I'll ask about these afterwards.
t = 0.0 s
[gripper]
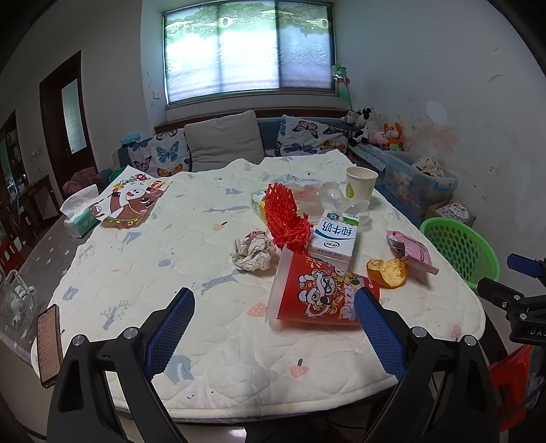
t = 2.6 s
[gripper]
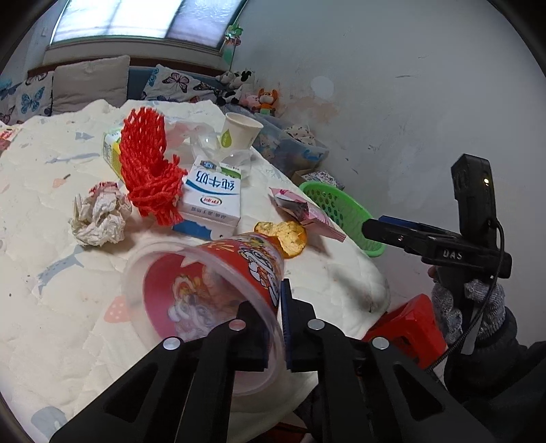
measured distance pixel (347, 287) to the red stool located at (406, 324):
24 inches
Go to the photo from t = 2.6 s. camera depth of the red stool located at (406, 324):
25 inches
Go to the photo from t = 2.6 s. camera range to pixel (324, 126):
46 inches
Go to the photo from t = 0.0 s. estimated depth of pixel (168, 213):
18 inches
